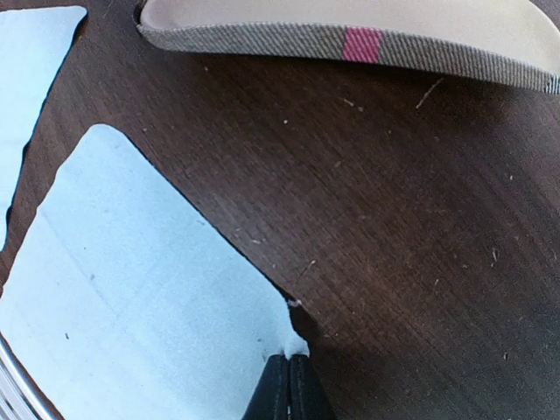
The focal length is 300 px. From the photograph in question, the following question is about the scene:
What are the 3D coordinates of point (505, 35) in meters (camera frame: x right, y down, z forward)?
(0.093, -0.073, 0.086)

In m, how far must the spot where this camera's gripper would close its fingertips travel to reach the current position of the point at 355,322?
0.027

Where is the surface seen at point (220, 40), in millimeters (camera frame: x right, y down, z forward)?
(-17, -44, 68)

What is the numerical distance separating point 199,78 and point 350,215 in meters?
0.073

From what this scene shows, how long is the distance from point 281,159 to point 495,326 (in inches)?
4.07

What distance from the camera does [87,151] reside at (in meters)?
0.102

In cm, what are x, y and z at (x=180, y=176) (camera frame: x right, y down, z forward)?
(-3.6, -1.1, 9.9)

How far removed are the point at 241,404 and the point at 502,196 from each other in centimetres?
12.5

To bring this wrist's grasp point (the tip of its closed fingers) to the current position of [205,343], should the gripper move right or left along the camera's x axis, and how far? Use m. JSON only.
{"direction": "left", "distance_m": 0.030}

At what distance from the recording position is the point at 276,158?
96 millimetres

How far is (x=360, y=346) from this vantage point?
92 millimetres

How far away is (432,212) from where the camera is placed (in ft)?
0.302

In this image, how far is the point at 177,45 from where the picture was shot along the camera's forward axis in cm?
7.0

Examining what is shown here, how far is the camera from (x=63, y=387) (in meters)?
0.101

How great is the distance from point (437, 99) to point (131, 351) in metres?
0.151

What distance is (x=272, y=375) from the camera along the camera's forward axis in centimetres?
7.6

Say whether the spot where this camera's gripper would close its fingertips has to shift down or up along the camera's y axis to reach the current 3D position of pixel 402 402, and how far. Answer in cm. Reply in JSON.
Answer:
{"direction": "down", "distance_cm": 2.0}

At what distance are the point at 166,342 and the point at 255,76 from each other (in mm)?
102

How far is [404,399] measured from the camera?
0.296 feet

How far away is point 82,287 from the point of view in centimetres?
10.0

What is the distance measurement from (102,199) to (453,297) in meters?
0.135

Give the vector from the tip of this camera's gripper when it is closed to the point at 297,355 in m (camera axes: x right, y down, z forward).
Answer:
(0.002, -0.007, -0.005)
